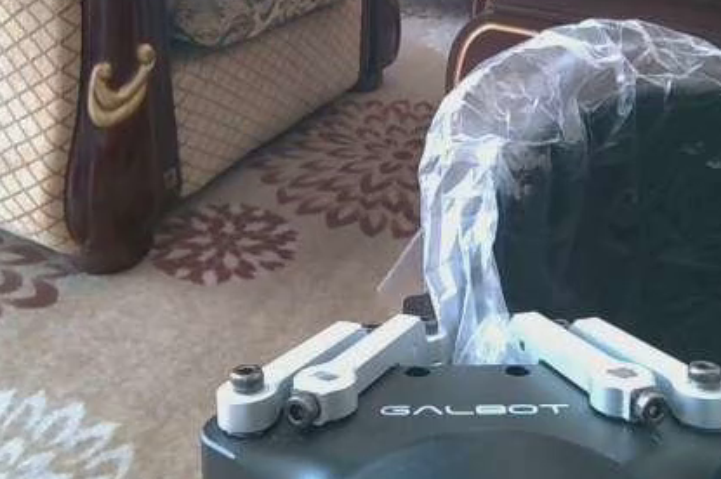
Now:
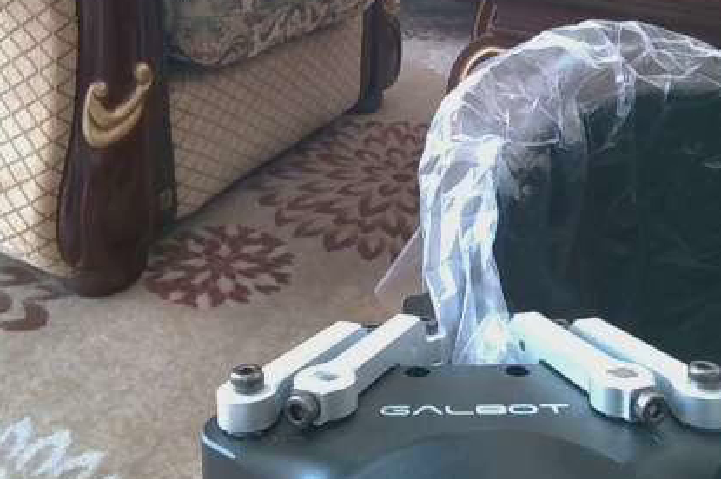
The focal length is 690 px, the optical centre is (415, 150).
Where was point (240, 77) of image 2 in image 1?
[241, 57]
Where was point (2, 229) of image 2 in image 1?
[11, 209]
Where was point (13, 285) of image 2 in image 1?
[22, 264]
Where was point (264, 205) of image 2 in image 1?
[267, 183]
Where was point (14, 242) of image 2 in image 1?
[23, 221]
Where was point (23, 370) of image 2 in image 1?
[36, 345]
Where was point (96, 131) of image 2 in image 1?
[101, 111]
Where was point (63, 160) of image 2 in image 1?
[69, 140]
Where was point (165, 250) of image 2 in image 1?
[171, 228]
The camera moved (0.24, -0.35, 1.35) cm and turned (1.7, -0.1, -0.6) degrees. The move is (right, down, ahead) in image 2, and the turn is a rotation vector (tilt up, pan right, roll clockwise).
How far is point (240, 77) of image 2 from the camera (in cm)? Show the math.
In image 1: (241, 57)
Lens distortion: small
With the camera's turn undone = (241, 57) rotated by (-1.7, 0.1, 0.6) degrees = (244, 76)
Shift in x = 244 - 240 = 4 px, too small to triangulate
Estimated depth ~ 111.2 cm
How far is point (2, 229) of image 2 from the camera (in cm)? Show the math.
In image 1: (11, 209)
Lens distortion: small
With the camera's turn undone = (11, 209) rotated by (-1.7, 0.1, 0.6) degrees = (11, 225)
Shift in x = 11 - 2 = 9 px, too small to triangulate
Estimated depth ~ 86.1 cm
